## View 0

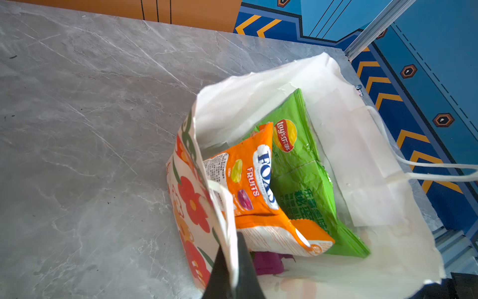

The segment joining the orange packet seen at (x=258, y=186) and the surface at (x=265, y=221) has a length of 26 mm.
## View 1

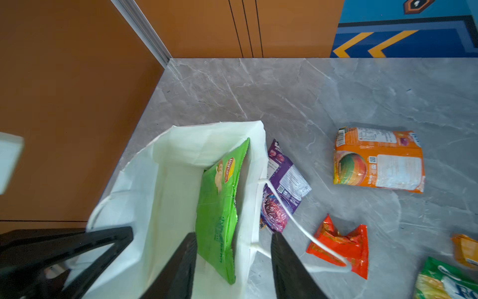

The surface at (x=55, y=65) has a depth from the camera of 422 mm.
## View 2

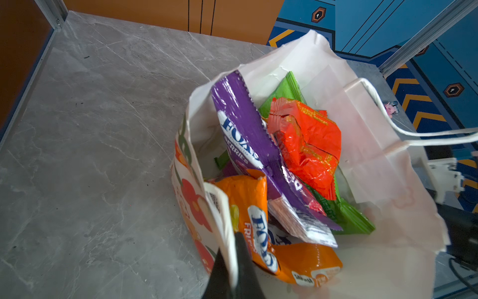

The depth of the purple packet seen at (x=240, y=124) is 107 mm.
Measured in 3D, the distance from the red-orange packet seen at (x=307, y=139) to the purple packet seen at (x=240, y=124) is 81 mm.
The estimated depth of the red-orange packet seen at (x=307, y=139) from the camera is 155 mm.
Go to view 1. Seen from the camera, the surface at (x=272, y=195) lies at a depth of 352 mm.
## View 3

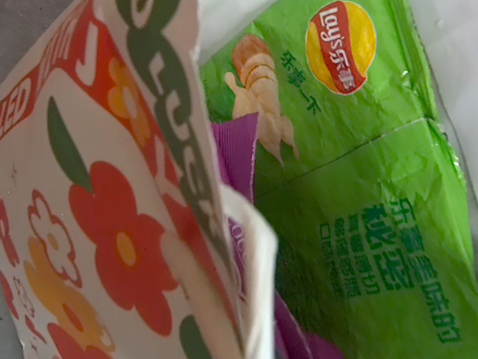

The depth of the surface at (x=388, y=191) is 229 mm.
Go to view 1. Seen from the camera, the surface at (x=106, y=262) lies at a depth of 150 mm.
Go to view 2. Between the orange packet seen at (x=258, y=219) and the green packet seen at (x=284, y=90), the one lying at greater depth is the green packet.
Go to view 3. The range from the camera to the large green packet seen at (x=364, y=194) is 238 mm.
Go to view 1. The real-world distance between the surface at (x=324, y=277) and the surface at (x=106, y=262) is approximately 348 mm.
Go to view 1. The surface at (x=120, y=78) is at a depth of 567 mm.
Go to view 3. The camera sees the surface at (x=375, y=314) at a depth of 251 mm.
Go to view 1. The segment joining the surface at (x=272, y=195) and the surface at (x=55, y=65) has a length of 604 mm.
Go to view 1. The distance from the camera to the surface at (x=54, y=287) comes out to 135 mm.
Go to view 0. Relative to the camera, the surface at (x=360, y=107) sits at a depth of 159 mm.
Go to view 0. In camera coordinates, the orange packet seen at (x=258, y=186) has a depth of 116 mm.
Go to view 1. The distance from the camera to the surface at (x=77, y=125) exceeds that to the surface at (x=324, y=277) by 173 mm.
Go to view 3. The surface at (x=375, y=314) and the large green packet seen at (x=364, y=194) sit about 55 mm from each other.
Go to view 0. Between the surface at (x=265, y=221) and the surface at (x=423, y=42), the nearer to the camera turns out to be the surface at (x=265, y=221).
